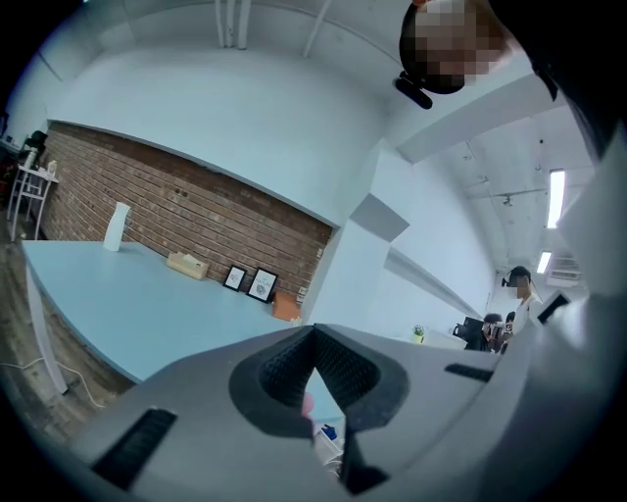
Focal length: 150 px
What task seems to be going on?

The gripper is being held near a light blue table, but the exact task isn't clear.

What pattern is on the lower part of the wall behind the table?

It has a pattern of reddish-brown bricks laid in rows.

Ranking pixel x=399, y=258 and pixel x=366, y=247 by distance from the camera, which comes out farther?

Pixel x=399, y=258.

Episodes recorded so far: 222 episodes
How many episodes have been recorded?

So far, 222 episodes have been recorded.

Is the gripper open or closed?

It's hard to tell.

